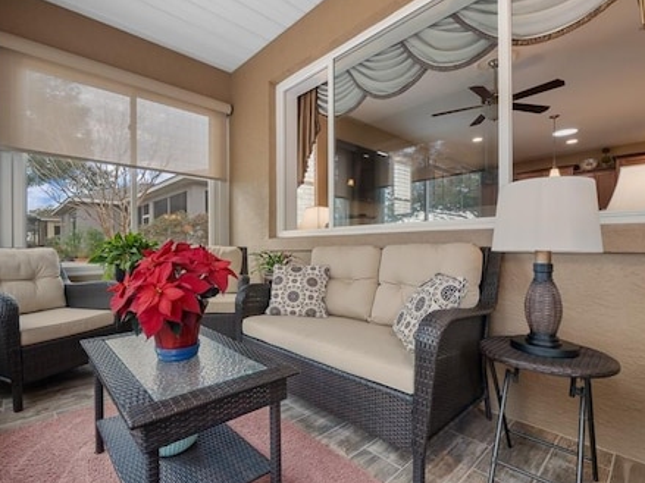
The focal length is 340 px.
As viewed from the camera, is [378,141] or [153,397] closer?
[153,397]

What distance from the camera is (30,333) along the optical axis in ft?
5.91

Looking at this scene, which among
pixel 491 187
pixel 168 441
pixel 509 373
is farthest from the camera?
pixel 491 187

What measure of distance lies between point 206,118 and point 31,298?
8.05 feet

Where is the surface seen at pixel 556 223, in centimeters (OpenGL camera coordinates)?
(81, 6, -130)

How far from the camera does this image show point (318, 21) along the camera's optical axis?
3.01 m

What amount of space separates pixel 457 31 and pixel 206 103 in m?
2.49

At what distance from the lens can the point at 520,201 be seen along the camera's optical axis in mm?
1370

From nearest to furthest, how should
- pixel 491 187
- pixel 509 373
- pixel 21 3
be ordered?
pixel 509 373 → pixel 491 187 → pixel 21 3

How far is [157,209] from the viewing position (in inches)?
134

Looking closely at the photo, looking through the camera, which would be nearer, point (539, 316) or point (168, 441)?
point (168, 441)

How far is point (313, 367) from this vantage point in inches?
67.9

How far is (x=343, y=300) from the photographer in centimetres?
227

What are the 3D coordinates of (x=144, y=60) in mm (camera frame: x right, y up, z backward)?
(-1742, 1746, -3242)

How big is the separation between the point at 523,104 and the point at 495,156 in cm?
30

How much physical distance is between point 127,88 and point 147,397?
124 inches

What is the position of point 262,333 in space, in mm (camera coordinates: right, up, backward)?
(-380, -568, -2046)

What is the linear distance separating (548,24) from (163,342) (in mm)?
2517

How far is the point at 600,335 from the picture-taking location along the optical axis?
5.59 ft

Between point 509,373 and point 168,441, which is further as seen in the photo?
point 509,373

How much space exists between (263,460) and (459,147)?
218 cm

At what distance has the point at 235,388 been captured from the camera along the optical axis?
101 cm

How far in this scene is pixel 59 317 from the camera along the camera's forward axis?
205cm
